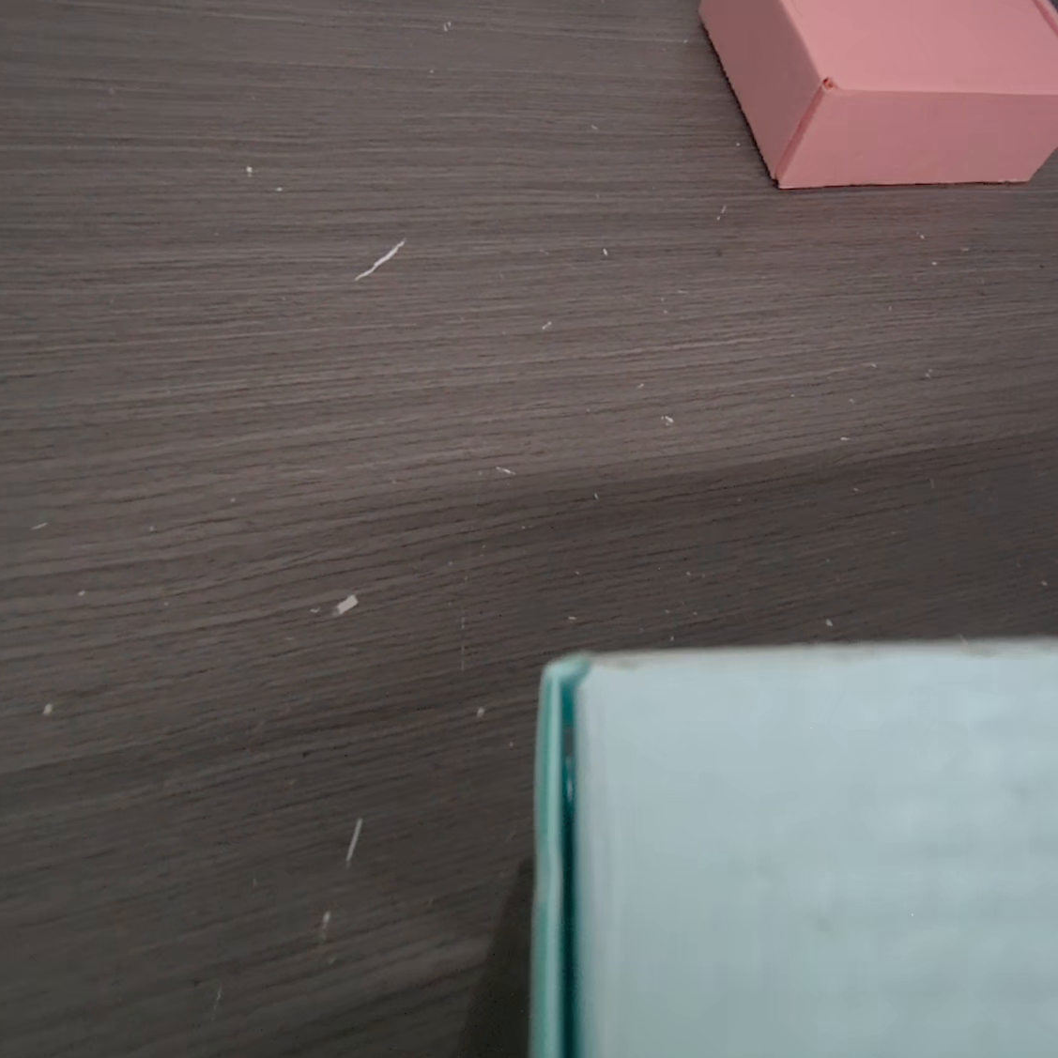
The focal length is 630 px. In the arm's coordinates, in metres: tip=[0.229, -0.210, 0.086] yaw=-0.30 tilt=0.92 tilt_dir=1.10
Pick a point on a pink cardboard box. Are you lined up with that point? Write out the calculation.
Pink cardboard box: at (881, 91)
Spot straight below the gripper: (502, 879)
Offset right in the image: about 0.131 m
Offset up in the image: about 0.259 m
Image right, in the arm's axes = (cos(yaw), sin(yaw)) = (cos(-0.30), sin(-0.30)) = (0.955, -0.296)
Image up, in the arm's axes = (-sin(yaw), cos(yaw)) = (0.296, 0.955)
Move = offset right * image right + offset up * image up = 0.131 * (0.955, -0.296) + 0.259 * (0.296, 0.955) = (0.202, 0.209) m
Goal = tip + move = (0.229, -0.210) + (0.202, 0.209) = (0.431, -0.001) m
Distance to move = sqrt(0.202^2 + 0.209^2) = 0.291 m
Lined up (within 0.02 m)? 0.291 >= 0.02, so no
